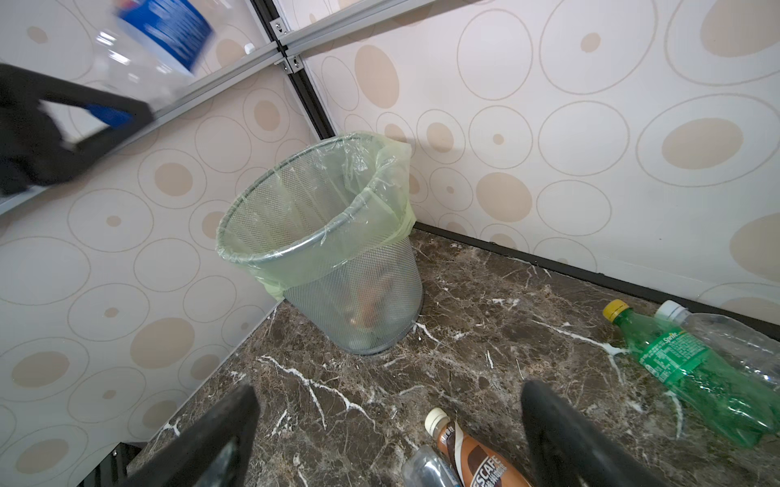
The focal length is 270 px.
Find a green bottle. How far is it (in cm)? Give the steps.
Location: (694, 376)
Opposite edges: (675, 393), (707, 347)
Span in pixels = sqrt((707 - 675)^2 + (393 - 347)^2) = 56 px
Actual span ≈ 5.8 cm
Distance = focal length * actual span / span in pixels = 270 * 5.8 / 56 = 28.0 cm
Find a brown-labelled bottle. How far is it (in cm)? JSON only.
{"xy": [483, 469], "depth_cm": 29.5}
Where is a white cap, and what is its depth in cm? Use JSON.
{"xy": [437, 414], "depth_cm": 36.7}
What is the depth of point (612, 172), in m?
0.370
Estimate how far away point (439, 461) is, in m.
0.315
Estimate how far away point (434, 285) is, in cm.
54.7
